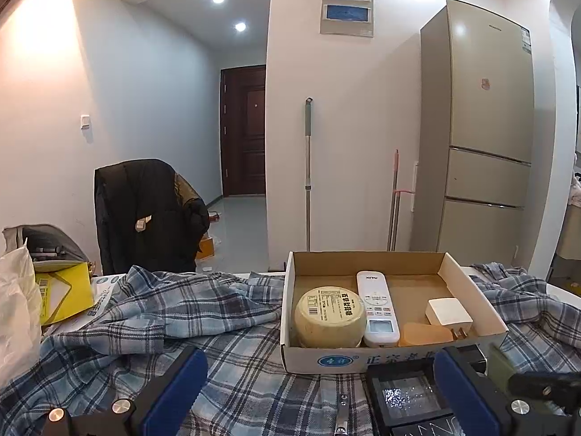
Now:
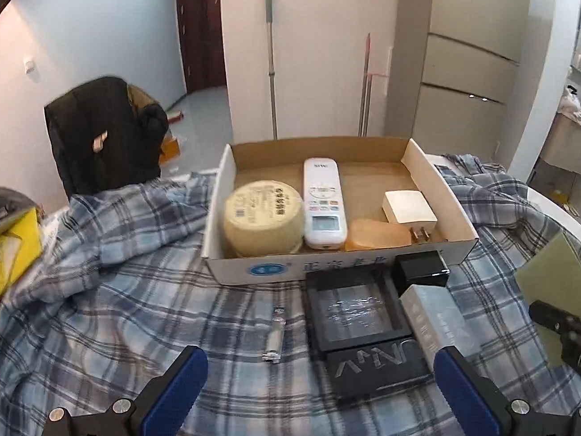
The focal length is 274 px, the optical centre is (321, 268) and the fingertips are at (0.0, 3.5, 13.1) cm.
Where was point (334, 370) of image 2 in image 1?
out of view
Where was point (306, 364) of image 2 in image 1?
out of view
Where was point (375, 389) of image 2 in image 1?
out of view
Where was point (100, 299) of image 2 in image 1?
[162, 365]
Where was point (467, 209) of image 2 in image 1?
[497, 310]
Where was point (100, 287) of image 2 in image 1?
[162, 355]
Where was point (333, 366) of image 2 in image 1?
out of view
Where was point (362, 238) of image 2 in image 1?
[412, 337]
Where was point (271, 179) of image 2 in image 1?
[334, 286]
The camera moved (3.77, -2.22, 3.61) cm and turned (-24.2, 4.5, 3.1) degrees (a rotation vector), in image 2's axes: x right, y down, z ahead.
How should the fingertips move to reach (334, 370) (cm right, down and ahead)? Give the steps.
Same point in image 1: out of view, so can't triangulate
Depth by eye: about 16.9 cm
Right of the camera: about 0.9 cm
Down from the camera: about 6.6 cm
From the fingertips = (right, down, depth) - fingertips = (0.9, 6.6, 16.9) - (0.0, 3.5, 13.1) = (0.9, 3.1, 3.8) cm
Between the fingers? no
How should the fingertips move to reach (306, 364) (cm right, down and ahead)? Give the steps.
Same point in image 1: out of view, so can't triangulate
Depth by eye: about 18.5 cm
Right of the camera: about -1.0 cm
Down from the camera: about 6.8 cm
From the fingertips = (right, down, depth) - fingertips = (-1.0, 6.8, 18.5) - (0.0, 3.5, 13.1) = (-1.0, 3.3, 5.4) cm
Between the fingers? no
